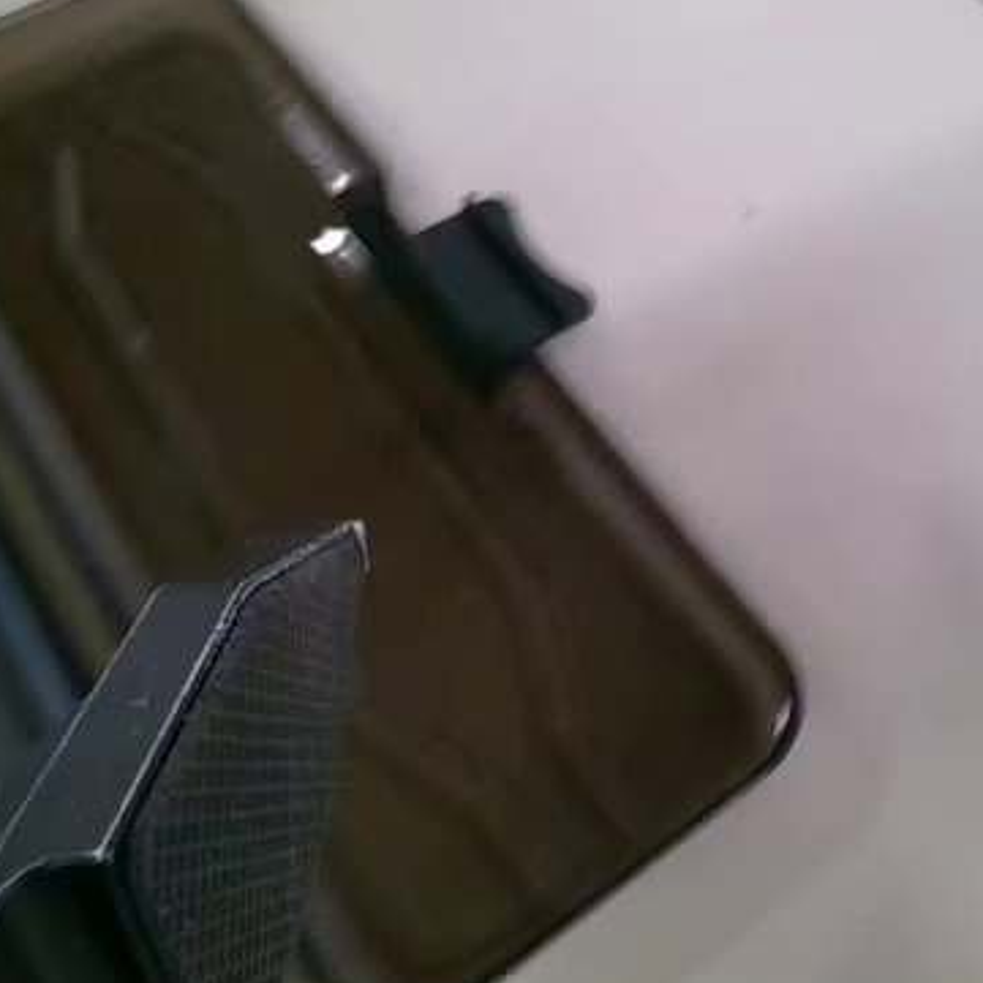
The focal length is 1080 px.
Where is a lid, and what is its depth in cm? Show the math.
Location: (153, 317)
Endpoints: (58, 623), (442, 327)
Span in pixels = √((442 − 58)² + (623 − 327)²) = 485 px
Actual span ≈ 7.9 cm
Depth = focal length × actual span / span in pixels = 1080 × 7.9 / 485 = 17.6 cm
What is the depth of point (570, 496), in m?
0.177
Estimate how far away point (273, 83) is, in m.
0.222
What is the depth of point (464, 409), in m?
0.185
